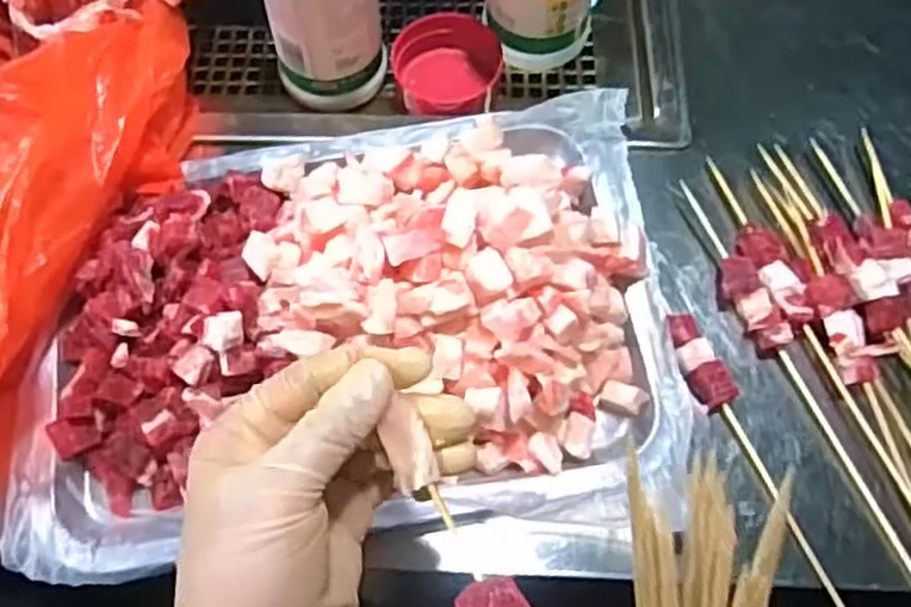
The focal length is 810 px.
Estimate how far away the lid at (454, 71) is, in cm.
49.0
